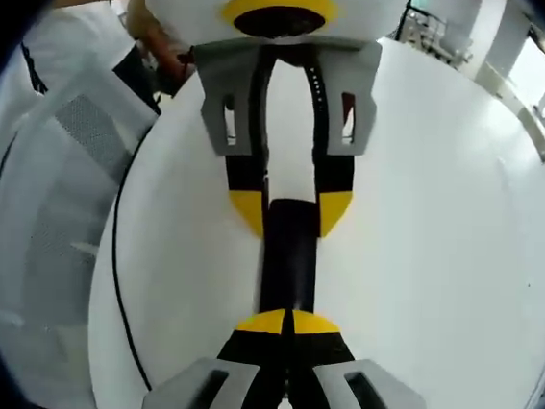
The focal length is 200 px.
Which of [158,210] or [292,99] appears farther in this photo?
[292,99]

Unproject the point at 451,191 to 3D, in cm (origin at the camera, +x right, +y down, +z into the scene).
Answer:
(20.7, -1.7, 16.8)

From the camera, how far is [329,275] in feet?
0.479

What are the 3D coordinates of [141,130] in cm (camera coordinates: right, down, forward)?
(-18.2, -10.3, 22.5)

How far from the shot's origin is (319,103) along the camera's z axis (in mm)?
89

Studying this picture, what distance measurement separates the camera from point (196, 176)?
0.189m

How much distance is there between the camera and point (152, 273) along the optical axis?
152 millimetres

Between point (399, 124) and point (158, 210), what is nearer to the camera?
point (158, 210)

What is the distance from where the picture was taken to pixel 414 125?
0.211m

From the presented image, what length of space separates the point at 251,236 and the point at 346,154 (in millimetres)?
99

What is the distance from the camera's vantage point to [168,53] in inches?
22.22

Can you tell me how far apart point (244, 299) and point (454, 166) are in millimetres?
289

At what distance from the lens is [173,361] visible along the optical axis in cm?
12.0

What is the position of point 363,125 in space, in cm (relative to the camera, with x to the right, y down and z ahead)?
(4.6, -4.1, 9.1)

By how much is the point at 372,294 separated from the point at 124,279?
22.5 centimetres

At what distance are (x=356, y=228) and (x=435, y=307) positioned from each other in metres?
0.114

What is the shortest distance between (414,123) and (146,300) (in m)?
0.372

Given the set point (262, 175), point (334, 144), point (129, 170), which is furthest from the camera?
point (129, 170)

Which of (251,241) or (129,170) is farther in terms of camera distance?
(129,170)

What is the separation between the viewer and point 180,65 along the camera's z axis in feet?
2.016

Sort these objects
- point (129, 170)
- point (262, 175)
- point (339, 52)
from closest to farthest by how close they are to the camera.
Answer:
point (339, 52) < point (262, 175) < point (129, 170)

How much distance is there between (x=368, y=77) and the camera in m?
0.074
